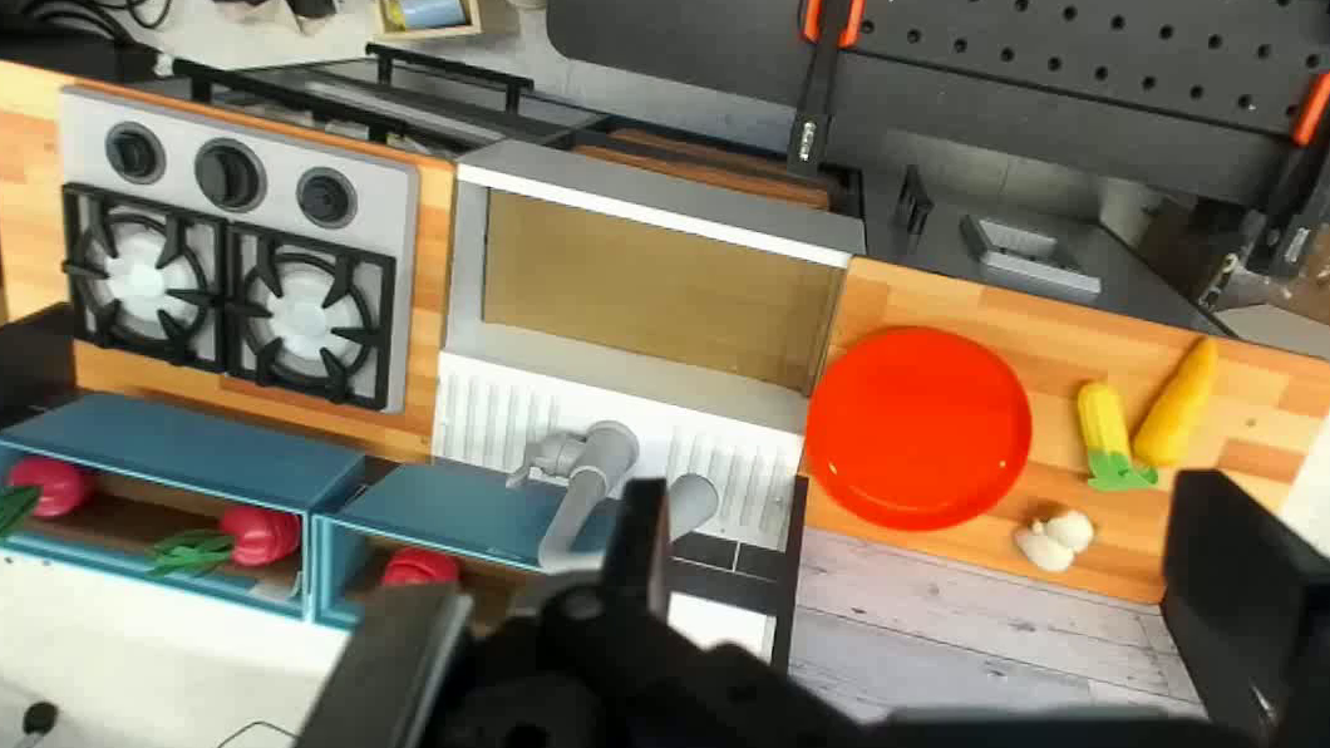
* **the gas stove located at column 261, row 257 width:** 299 millimeters
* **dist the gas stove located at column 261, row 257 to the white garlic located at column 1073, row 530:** 698 millimeters
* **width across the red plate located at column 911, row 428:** 177 millimeters
